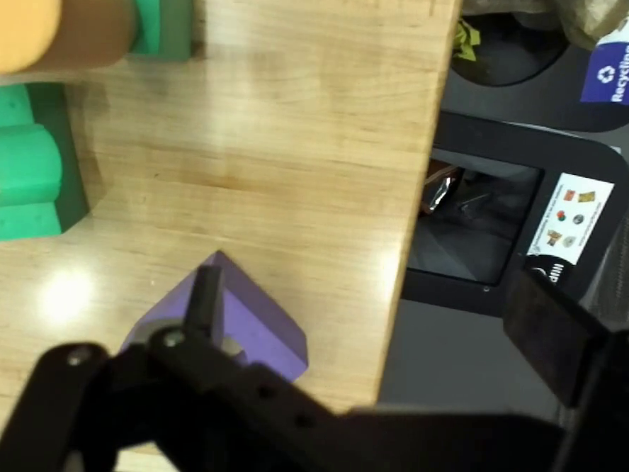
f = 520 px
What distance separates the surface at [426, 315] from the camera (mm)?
roughly 1412 millimetres
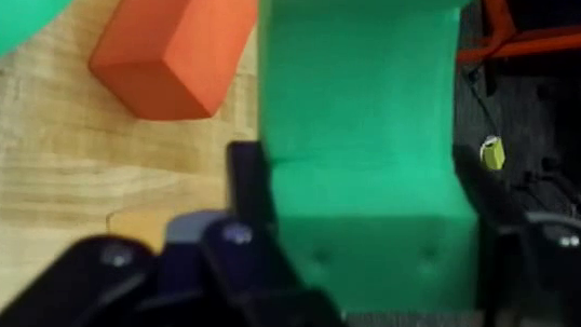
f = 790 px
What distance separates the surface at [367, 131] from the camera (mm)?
roughly 157 millimetres
